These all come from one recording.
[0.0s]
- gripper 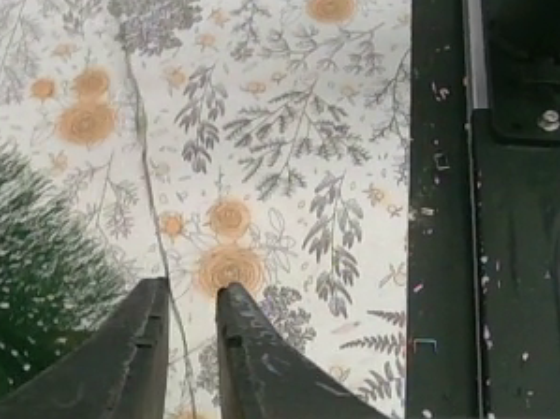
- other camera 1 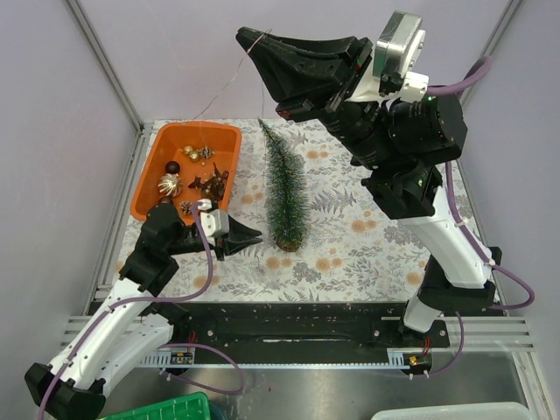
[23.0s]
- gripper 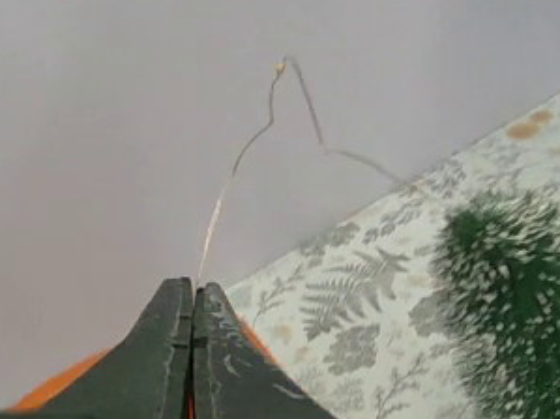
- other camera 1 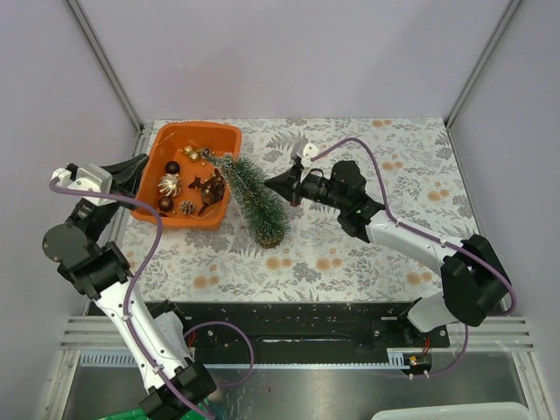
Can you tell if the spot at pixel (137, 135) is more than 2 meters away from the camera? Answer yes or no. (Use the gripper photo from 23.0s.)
no
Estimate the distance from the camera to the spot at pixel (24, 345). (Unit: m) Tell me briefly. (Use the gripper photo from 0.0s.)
Maybe 0.265 meters.
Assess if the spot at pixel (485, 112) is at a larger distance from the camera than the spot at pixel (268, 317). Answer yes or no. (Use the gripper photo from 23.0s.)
yes
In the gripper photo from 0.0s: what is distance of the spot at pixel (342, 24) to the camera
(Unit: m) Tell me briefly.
0.587 meters.
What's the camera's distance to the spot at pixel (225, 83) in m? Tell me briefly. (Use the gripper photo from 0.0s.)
It's roughly 0.554 meters from the lens.
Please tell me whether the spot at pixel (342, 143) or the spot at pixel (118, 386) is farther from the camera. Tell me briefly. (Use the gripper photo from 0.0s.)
Farther: the spot at pixel (342, 143)
